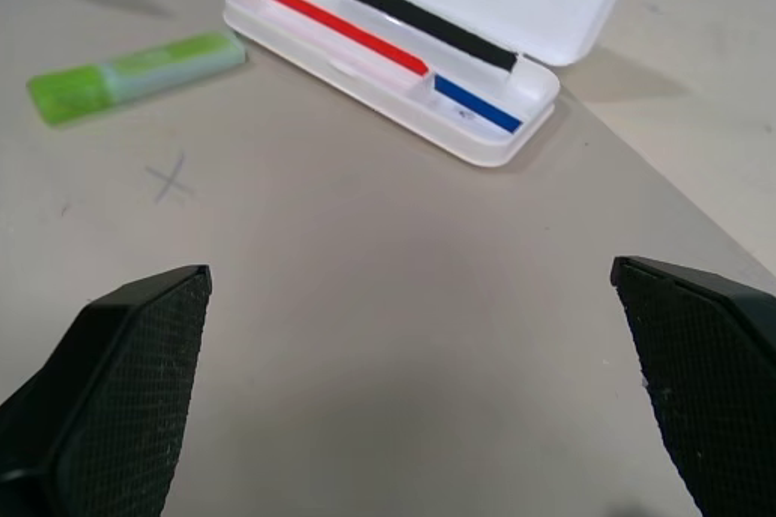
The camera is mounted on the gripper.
- viewer distance to the lime-green highlighter: 28.6 centimeters.
- object length the lime-green highlighter: 11.1 centimeters.
